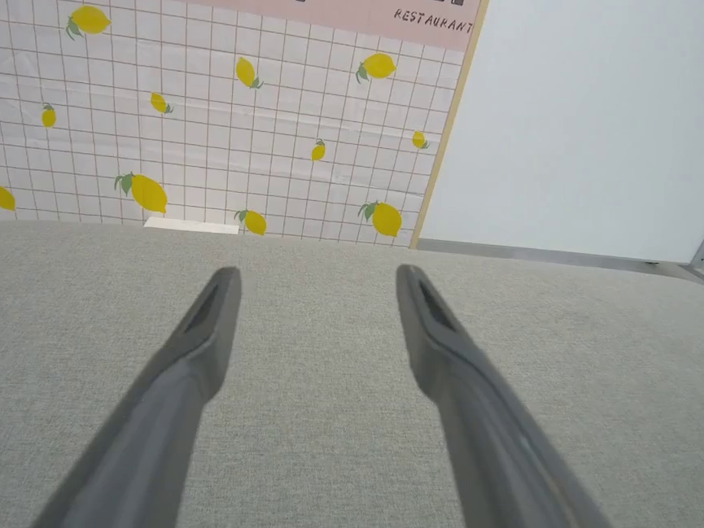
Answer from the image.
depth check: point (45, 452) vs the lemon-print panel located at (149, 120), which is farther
The lemon-print panel located at (149, 120)
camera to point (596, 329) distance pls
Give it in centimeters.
42.0 cm
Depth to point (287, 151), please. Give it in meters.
0.886 m
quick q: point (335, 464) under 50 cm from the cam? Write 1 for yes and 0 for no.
1
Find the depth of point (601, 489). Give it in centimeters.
26.0 cm
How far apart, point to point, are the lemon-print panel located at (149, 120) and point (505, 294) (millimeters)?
769 mm
